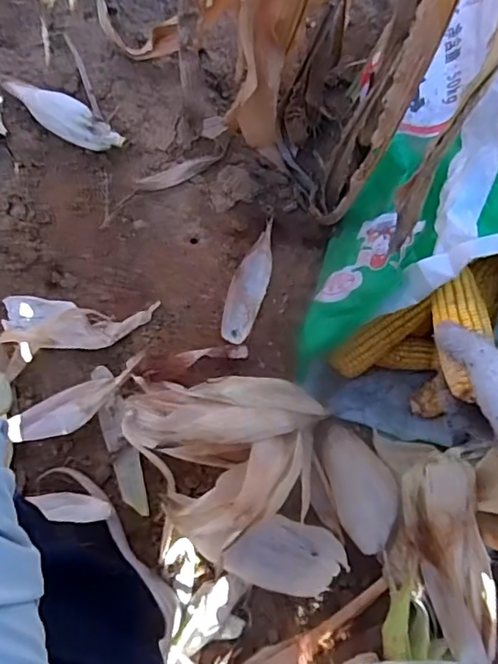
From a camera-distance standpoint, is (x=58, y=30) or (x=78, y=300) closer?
(x=78, y=300)

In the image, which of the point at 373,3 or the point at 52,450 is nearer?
the point at 52,450

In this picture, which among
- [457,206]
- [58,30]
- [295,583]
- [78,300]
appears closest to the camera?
[457,206]

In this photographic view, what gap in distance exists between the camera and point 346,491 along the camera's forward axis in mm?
690

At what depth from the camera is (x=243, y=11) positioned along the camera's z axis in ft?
1.902

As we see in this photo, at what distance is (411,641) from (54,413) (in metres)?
0.502

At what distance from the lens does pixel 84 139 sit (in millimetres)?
794

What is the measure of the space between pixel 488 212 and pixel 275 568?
479mm

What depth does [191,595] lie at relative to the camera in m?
0.722

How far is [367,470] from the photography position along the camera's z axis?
0.686m

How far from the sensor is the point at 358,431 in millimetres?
738

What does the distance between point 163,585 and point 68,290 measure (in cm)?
40.9

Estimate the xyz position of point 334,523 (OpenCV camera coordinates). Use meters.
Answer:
(0.106, 0.238, 0.691)

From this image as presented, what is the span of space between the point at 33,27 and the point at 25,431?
0.673m

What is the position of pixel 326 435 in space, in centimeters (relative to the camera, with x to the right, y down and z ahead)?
(10.3, 13.8, 73.8)

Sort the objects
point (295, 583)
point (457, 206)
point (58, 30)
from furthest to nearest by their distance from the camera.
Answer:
point (58, 30), point (295, 583), point (457, 206)

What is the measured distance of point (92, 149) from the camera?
0.796 metres

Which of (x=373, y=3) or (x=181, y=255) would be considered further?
(x=373, y=3)

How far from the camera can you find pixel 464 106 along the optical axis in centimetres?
43.4

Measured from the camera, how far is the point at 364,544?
67.8 cm

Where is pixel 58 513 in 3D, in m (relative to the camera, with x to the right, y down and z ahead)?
(-0.222, 0.212, 0.654)

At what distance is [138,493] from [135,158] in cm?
46.2

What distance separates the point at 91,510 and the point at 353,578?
1.088 ft
